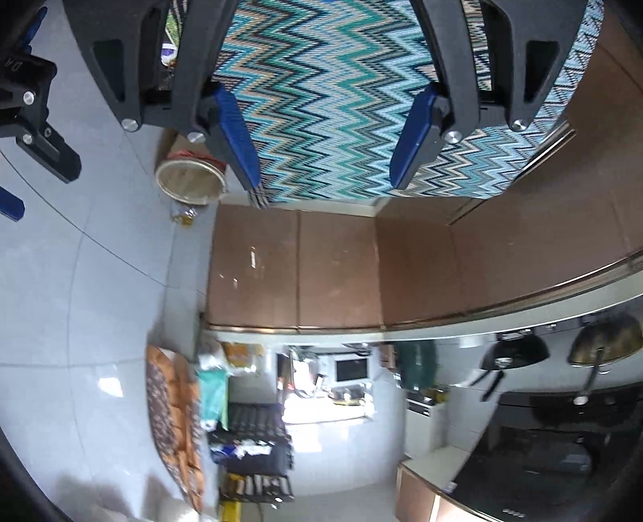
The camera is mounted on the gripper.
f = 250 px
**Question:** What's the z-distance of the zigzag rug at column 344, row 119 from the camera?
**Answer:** 337mm.

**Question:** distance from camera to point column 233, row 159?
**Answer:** 89mm.

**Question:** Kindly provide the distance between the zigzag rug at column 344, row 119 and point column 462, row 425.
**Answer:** 1751mm.

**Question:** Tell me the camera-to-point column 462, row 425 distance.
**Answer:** 1114mm.

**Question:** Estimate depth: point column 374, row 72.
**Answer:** 252mm.

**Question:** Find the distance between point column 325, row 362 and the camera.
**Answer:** 1597mm.

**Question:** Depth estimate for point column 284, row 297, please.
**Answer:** 1185mm.

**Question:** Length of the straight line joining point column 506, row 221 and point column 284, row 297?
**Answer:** 1000mm.

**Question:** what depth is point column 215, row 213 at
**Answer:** 1221mm.

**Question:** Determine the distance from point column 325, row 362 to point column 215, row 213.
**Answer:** 1205mm.

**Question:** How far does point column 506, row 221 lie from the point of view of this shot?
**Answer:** 546mm.

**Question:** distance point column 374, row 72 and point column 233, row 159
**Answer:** 273mm.

